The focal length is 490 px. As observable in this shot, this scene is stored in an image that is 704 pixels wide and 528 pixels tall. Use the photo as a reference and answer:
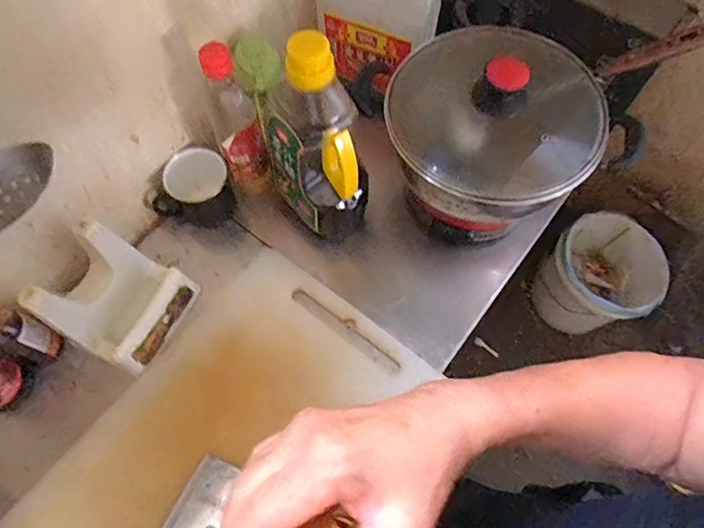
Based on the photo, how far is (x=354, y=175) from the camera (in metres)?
0.566

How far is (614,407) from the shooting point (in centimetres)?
29.9

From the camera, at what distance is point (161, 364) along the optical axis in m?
0.611

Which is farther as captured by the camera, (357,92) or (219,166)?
(357,92)

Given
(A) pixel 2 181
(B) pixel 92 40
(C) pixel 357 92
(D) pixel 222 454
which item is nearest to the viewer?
(A) pixel 2 181

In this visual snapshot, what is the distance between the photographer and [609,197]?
120.6 centimetres

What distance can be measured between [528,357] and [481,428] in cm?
119.4

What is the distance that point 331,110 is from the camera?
0.526m

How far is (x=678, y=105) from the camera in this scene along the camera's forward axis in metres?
1.007

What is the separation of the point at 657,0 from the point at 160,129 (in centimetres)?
90.7

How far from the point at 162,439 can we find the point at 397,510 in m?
0.447

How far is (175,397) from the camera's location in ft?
1.967

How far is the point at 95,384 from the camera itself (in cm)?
63.8

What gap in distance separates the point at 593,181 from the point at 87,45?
1.107 metres

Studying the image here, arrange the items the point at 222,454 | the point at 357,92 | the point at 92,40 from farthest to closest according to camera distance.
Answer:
the point at 357,92 > the point at 222,454 > the point at 92,40

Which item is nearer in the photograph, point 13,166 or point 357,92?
point 13,166

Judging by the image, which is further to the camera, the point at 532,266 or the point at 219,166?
the point at 532,266

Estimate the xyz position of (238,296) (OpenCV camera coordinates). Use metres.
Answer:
(-0.151, 0.043, 0.650)

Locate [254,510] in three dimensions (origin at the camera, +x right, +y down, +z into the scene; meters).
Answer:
(-0.041, 0.104, 0.207)

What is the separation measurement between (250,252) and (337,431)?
0.492m

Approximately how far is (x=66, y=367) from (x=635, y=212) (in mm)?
1248

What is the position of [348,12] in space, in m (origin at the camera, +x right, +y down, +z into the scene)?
(-0.005, -0.348, 0.677)

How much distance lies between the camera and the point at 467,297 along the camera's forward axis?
105.3 cm
